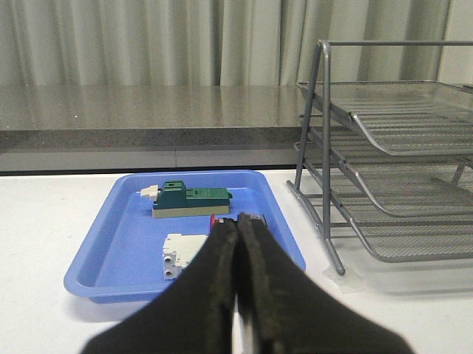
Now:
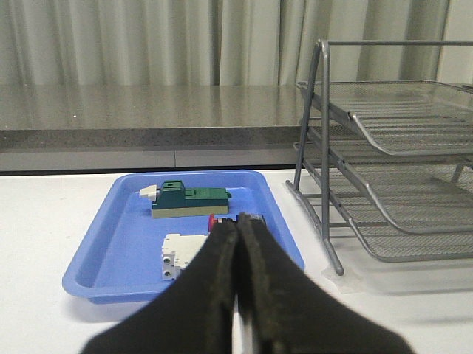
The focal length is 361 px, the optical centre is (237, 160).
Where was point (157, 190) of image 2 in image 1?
[158, 190]
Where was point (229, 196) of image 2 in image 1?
[230, 196]
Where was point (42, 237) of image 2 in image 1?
[43, 237]
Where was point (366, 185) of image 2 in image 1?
[367, 185]
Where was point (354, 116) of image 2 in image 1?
[355, 116]
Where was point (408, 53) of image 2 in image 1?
[408, 53]
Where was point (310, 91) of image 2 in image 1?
[311, 92]
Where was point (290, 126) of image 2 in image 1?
[291, 126]
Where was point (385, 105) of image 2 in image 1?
[386, 105]
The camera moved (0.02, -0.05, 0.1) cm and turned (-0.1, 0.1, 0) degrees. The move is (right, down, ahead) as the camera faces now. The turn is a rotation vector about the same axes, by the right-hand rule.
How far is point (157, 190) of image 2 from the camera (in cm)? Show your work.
Same point in image 1: (158, 190)
Lens distortion: small
Without the rotation = (158, 190) rotated by (0.1, -0.1, 0) degrees = (157, 189)
Parallax in y = 189 − 190 = -1 px, too small to triangulate
Estimated depth ≈ 57.5 cm
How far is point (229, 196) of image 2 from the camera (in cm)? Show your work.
Same point in image 1: (230, 196)
Lens distortion: small
Without the rotation = (230, 196) rotated by (0.1, -0.1, 0) degrees = (229, 195)
Parallax in y = 195 − 196 = -1 px, too small to triangulate
Estimated depth ≈ 59.4 cm
